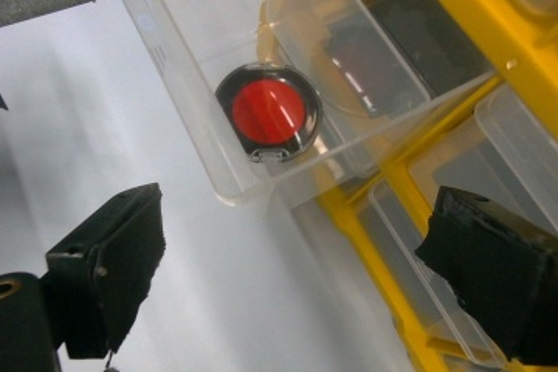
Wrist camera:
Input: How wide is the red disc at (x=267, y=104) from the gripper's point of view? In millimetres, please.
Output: 40
